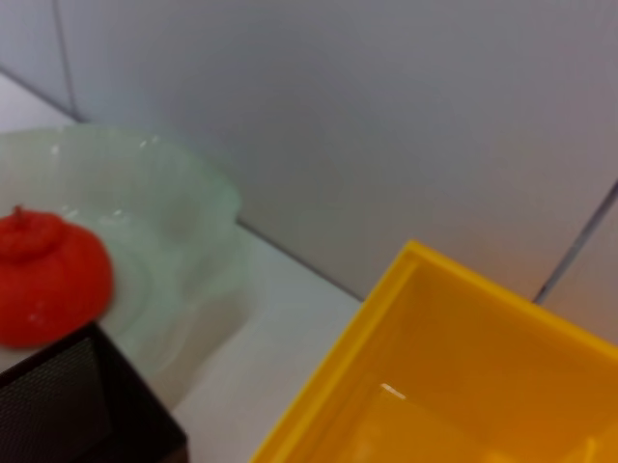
How far apart are the point at (479, 27) and the point at (533, 380) in real space, point to point in meters? 0.182
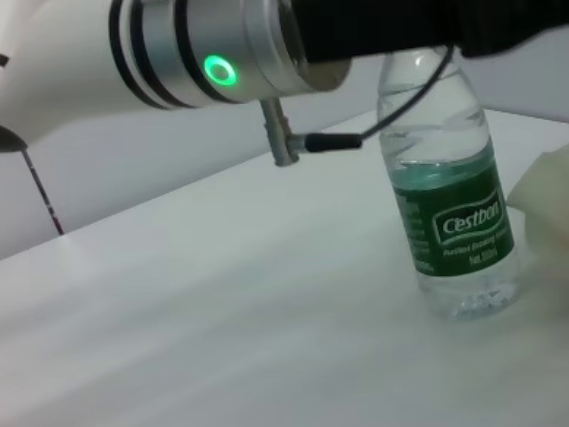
How far apart are the point at (502, 320) and the point at (544, 263) in real space, point to point in meters? 0.065
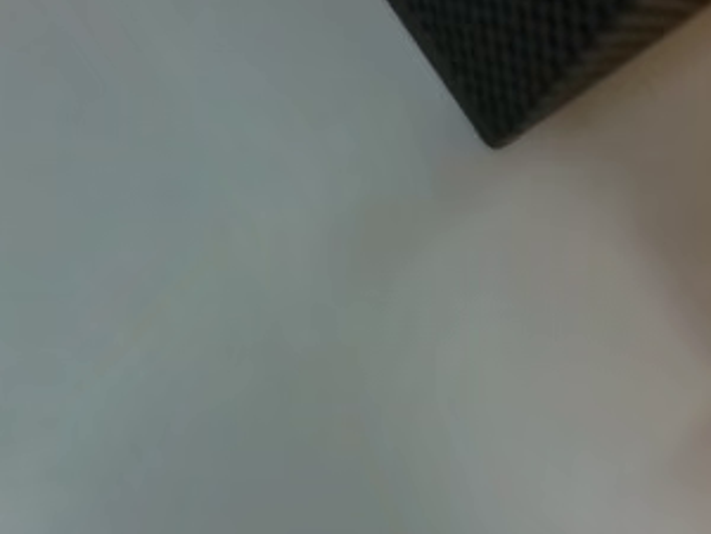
How far apart are the point at (520, 518) and the point at (534, 86) in real space, point to point in meters? 0.057
